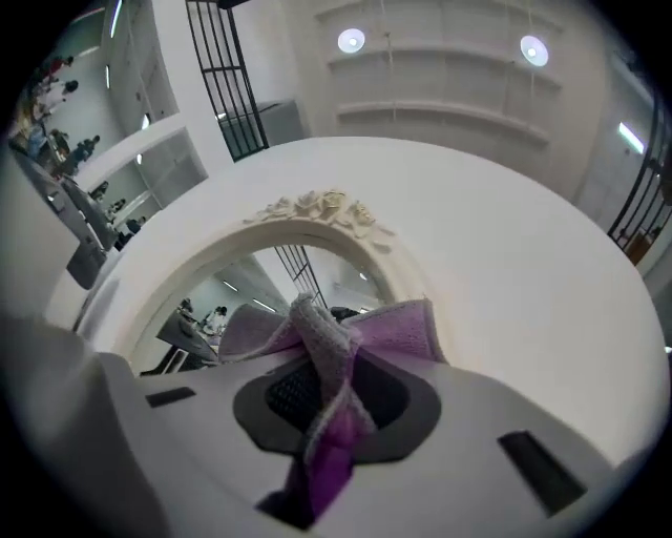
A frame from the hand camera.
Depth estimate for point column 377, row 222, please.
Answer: 21.9 cm
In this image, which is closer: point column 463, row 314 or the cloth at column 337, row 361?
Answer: the cloth at column 337, row 361
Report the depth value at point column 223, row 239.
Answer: 28.1 cm
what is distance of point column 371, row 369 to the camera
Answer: 7.6 cm
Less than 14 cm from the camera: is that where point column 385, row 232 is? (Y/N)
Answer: N
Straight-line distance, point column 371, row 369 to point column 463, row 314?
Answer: 10.5 cm
